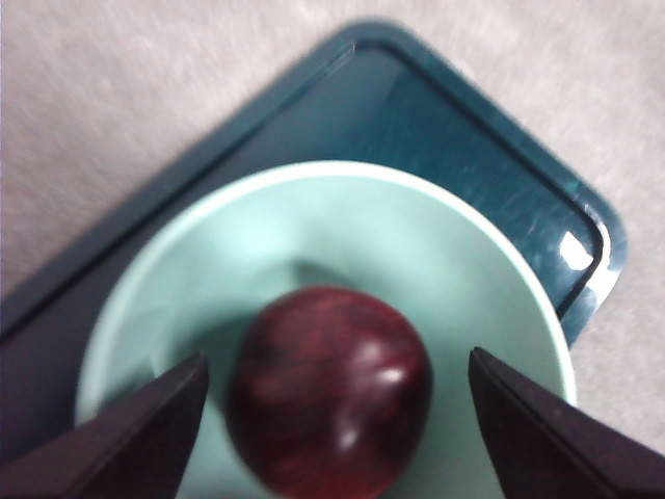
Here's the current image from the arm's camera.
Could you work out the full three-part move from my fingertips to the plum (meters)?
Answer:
left: 0.004 / down: 0.001 / back: 0.011
